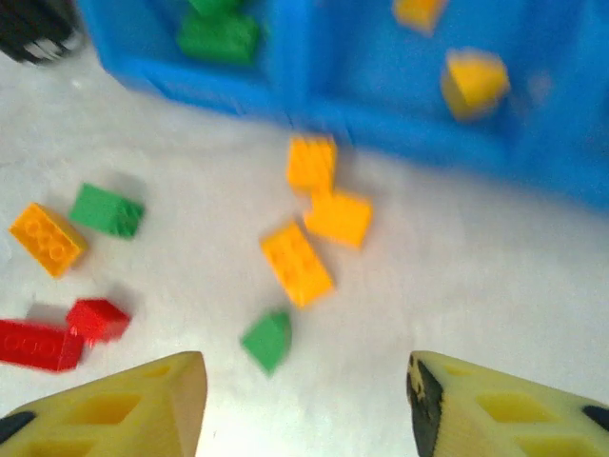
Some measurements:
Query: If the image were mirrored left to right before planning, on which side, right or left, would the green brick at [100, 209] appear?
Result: right
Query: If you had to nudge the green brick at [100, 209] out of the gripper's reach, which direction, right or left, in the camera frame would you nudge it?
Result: left
